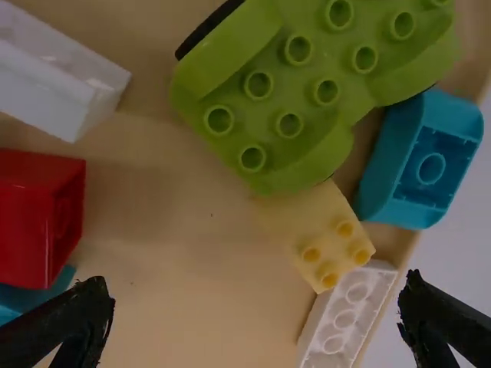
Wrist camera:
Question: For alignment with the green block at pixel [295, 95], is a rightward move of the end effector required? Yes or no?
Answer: yes

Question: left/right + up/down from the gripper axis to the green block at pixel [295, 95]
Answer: Go 14 millimeters right and 57 millimeters up.

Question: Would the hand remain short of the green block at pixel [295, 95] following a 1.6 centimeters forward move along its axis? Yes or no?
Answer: yes

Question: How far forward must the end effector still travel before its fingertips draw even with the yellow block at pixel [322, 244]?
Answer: Around 27 millimeters forward.

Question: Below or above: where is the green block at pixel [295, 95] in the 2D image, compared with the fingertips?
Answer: In the 2D image, the green block at pixel [295, 95] is above the fingertips.

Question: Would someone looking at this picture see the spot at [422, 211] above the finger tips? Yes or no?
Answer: Yes.

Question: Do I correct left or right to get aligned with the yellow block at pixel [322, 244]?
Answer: Right, as far as I can tell.

